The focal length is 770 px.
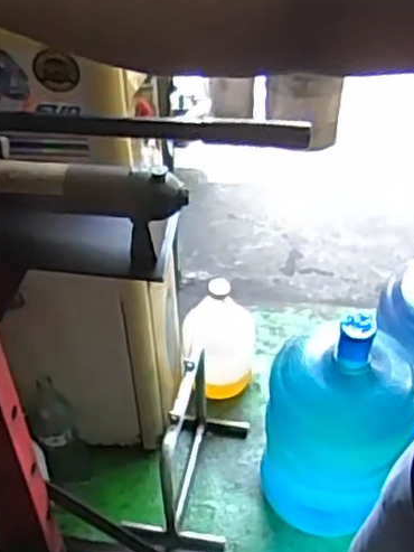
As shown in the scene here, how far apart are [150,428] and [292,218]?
1028 mm

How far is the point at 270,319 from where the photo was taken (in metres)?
1.888

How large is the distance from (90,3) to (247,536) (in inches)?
48.00

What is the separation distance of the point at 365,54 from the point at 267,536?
3.964ft

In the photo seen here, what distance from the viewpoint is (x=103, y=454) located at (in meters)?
1.552

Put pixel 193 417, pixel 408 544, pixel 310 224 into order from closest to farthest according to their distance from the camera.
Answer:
pixel 408 544 → pixel 193 417 → pixel 310 224

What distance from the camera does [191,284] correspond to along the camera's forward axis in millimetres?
2042

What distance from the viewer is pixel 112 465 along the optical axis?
1.547 m

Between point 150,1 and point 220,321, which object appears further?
point 220,321

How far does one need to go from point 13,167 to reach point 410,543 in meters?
0.555

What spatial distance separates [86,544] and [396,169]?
5.041ft

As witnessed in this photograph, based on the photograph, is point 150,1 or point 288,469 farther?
point 288,469

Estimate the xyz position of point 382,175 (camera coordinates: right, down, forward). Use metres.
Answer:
(0.544, -0.310, 2.408)

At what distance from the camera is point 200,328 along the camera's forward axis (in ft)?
5.355

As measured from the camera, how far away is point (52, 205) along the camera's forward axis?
2.805 feet

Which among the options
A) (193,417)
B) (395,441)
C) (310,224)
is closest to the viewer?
(395,441)

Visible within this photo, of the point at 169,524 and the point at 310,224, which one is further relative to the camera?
the point at 310,224

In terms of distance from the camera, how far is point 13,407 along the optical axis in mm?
1033

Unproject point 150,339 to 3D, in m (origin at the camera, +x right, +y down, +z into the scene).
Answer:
(-0.108, 0.123, 1.472)

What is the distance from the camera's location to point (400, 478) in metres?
0.685

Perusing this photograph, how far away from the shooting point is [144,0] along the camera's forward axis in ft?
1.326

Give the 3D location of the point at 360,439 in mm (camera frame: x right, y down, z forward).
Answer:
(252, 267, 1236)

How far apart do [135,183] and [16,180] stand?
0.128 m
